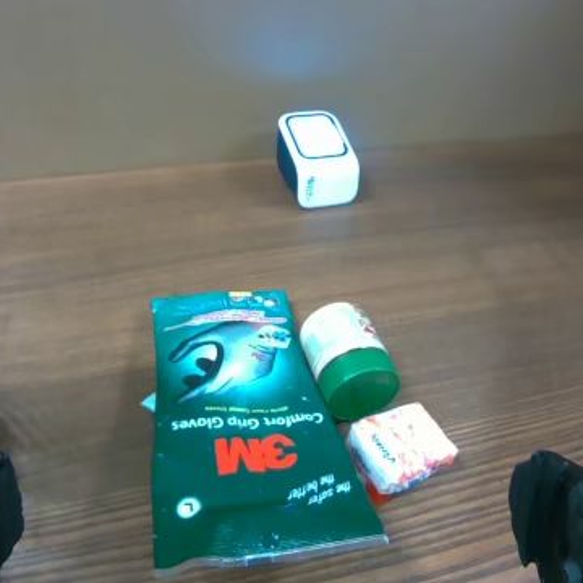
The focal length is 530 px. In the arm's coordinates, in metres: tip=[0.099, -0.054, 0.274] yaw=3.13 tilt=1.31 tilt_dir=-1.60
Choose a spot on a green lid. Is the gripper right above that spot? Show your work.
Green lid: pixel (360, 374)
Spot straight below the gripper: below the image
Error right in the image ≈ 0.082 m
Error up in the image ≈ 0.222 m
Image right, in the arm's axes = (cos(yaw), sin(yaw)) = (cos(3.13), sin(3.13)) = (-1.000, 0.012)
Image up, in the arm's axes = (-sin(yaw), cos(yaw)) = (-0.012, -1.000)
Move = error right × image right + error up × image up = 0.082 × (-1.000, 0.012) + 0.222 × (-0.012, -1.000) = (-0.085, -0.221) m
Target = tip + move = (0.099, -0.054) + (-0.085, -0.221) = (0.014, -0.275) m
Length of the move = √((-0.085)² + (-0.221)²) = 0.237 m
Lined up (within 0.02 m)? 0.237 ≥ 0.02, so no
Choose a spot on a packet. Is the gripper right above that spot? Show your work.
Packet: pixel (259, 496)
Spot straight below the gripper: below the image
Error right in the image ≈ 0.005 m
Error up in the image ≈ 0.119 m
Image right, in the arm's axes = (cos(yaw), sin(yaw)) = (cos(3.13), sin(3.13)) = (-1.000, 0.012)
Image up, in the arm's axes = (-sin(yaw), cos(yaw)) = (-0.012, -1.000)
Move = error right × image right + error up × image up = 0.005 × (-1.000, 0.012) + 0.119 × (-0.012, -1.000) = (-0.006, -0.119) m
Target = tip + move = (0.099, -0.054) + (-0.006, -0.119) = (0.093, -0.173) m
Length of the move = √((-0.006)² + (-0.119)²) = 0.119 m
Lined up (within 0.02 m)? 0.119 ≥ 0.02, so no
